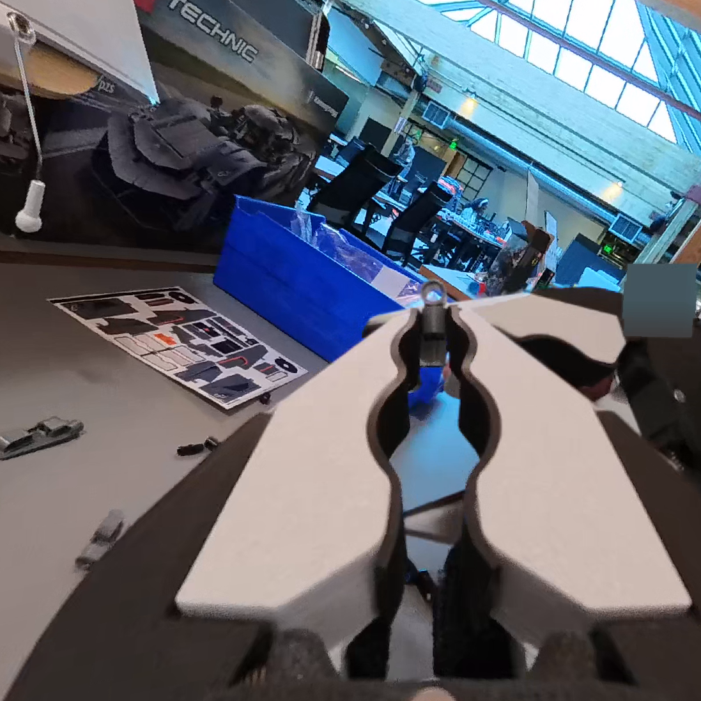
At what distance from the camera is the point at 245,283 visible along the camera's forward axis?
603mm

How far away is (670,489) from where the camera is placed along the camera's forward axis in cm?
7.1

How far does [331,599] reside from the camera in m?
0.067

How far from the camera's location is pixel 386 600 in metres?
0.074

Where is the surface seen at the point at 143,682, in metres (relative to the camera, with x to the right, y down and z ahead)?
(-0.022, 0.036, 0.059)

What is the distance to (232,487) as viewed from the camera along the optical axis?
0.272 feet

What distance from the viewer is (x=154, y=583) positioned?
0.230 ft

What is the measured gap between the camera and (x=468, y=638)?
237 millimetres

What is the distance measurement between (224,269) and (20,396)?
309 mm

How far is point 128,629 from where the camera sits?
0.214 feet

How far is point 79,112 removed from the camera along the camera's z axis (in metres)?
0.469

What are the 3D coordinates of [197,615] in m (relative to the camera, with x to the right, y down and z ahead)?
(-0.018, 0.033, 0.066)

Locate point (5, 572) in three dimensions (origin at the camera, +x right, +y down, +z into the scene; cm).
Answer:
(-13.5, 9.1, 23.2)

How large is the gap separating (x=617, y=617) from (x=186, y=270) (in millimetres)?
610

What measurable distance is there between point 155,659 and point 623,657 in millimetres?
53

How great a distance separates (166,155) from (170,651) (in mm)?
568
